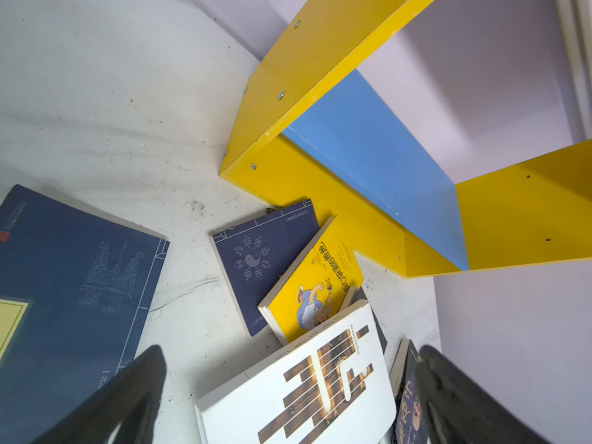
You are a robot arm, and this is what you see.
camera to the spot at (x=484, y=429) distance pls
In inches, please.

approx. 3 in

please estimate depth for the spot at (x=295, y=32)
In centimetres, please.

approx. 31 cm

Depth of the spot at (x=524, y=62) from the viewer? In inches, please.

approx. 18 in

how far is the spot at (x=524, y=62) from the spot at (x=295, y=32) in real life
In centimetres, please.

approx. 44 cm

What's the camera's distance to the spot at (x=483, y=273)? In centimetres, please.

approx. 71 cm

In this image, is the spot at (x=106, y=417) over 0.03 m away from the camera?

yes

